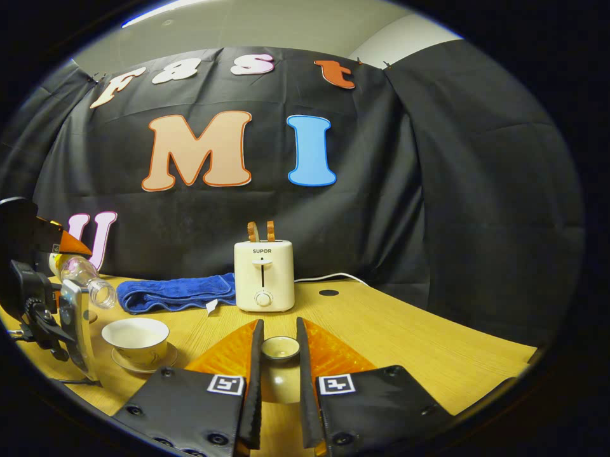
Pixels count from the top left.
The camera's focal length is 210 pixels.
<question>What's the distance from my viewpoint to point 455,231? (Unit: cm) Number only.</question>
<answer>53.0</answer>
<question>How far back from the lens is point 230,102? (Unit: cm) Number only.</question>
<answer>59.7</answer>
<question>Estimate the distance that separates point 322,358 and point 455,231. (Unit: cm) Number only.</question>
<answer>65.3</answer>
<question>Is point 401,139 nearer to the point the photo was taken from than point 322,358?</question>
<answer>no</answer>
<question>Give me the direct distance from point 230,102 to point 403,304. (Unit: cm) Number only.</question>
<answer>91.9</answer>
